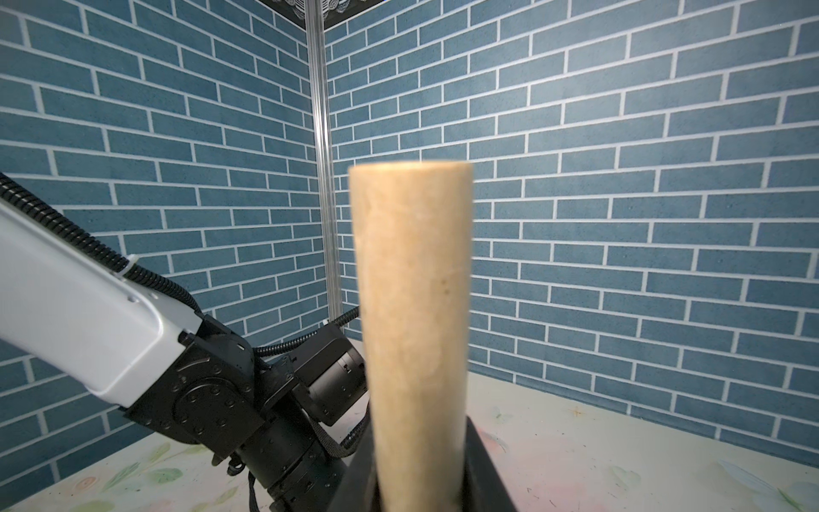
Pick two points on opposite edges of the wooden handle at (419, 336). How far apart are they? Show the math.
Real size ≈ 2.2 cm
Opposite edges: (363, 336), (467, 336)
Size in pixels = 467 − 363 = 104 px
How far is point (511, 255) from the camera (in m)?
0.63
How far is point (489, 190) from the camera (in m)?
0.63
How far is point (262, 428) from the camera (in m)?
0.22
